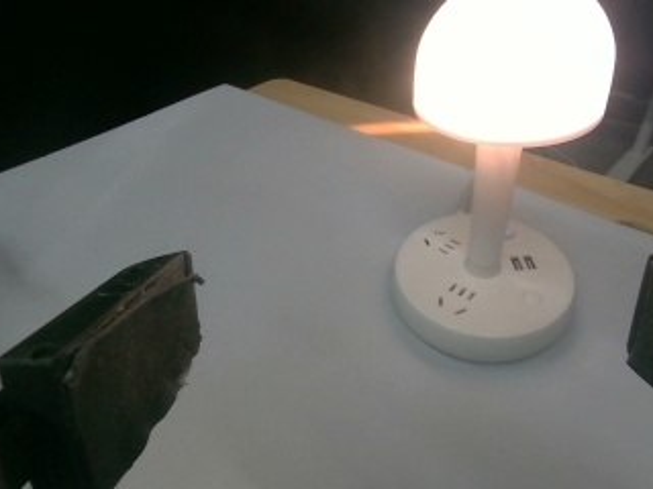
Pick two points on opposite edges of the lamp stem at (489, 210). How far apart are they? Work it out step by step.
Actual size ≈ 2.1 cm
Opposite edges: (472, 209), (509, 212)
Apparent size = √((509 - 472)² + (212 - 209)²) = 37 px
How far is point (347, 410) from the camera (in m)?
0.254
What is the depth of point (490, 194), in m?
0.246
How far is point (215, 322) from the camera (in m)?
0.307
